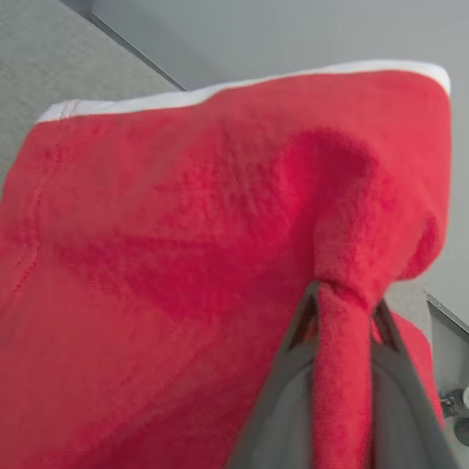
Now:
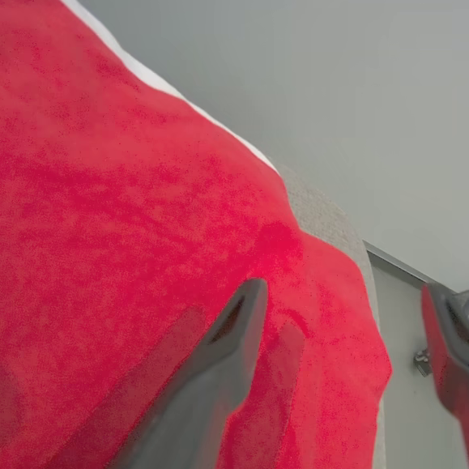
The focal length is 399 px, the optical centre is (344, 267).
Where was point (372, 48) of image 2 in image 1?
[453, 127]
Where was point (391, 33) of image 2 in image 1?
out of view
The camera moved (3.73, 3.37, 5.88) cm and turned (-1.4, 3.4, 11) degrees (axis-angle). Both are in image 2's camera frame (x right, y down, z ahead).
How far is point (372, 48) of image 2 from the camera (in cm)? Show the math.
Same point in image 1: (453, 127)
Lens distortion: small
Without the rotation = (453, 127) rotated by (1.4, -3.4, -11) degrees = (400, 102)
Parallax in y = 102 - 48 = 54 px
Pixels from centre = 102 - 267 = -165 px
Depth = (focal length * move down - pixels from centre * move ahead) / parallax = (399 * 3.37 - (-165) * 5.88) / 54 = (1344.63 - (-970.2)) / 54 = 2314.83 / 54 = 42.9 cm
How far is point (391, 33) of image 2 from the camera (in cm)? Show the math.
Same point in image 1: out of view, so can't triangulate
Estimated depth ≈ 41.0 cm
